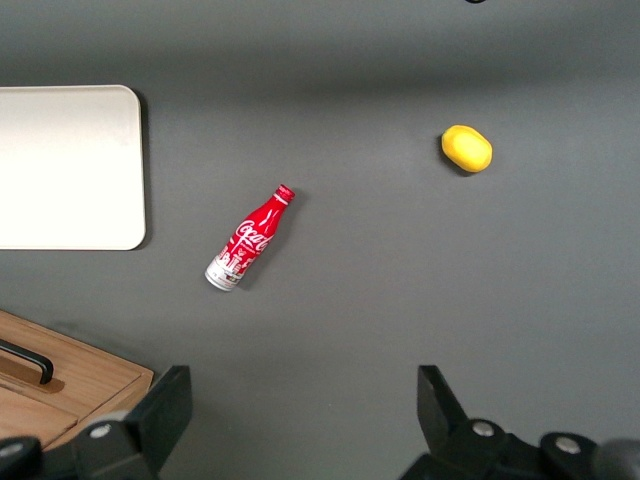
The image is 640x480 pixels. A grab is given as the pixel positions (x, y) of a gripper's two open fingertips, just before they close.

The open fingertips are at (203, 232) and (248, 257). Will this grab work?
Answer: No

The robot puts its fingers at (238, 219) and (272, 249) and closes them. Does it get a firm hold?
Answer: Yes

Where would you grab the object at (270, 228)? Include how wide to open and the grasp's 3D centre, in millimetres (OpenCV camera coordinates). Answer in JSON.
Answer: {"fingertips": [[236, 223], [271, 251]], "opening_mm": 72, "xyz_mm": [-113, -5, 614]}

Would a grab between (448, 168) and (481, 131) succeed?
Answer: Yes

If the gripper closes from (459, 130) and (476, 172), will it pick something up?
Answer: No

